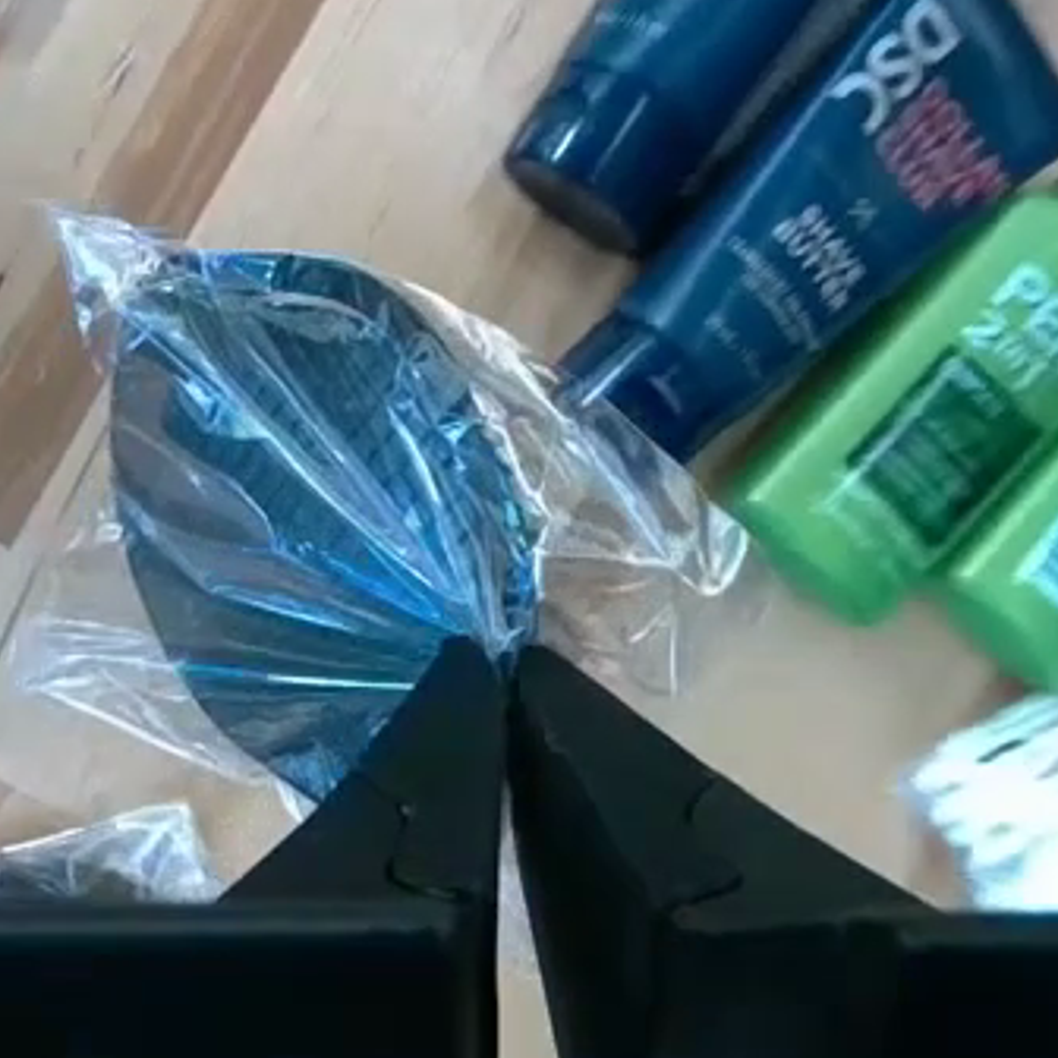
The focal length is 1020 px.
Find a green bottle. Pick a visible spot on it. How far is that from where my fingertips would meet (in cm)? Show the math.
Where the fingertips would meet: at (494, 701), depth ≈ 11.0 cm
Green bottle: at (1006, 341), depth ≈ 17.5 cm
Ahead = object depth - fingertip depth = 17.5 - 11.0 = 6.5 cm
Right of the fingertips ≈ 9.4 cm
Down from the fingertips ≈ -5.0 cm
Distance = sqrt(ahead^2 + right^2 + down^2) = sqrt(6.5^2 + 9.4^2 + (-5.0)^2) = 12.5 cm
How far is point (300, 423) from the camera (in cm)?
11.6
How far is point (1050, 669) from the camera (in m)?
0.184
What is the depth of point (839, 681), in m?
0.204
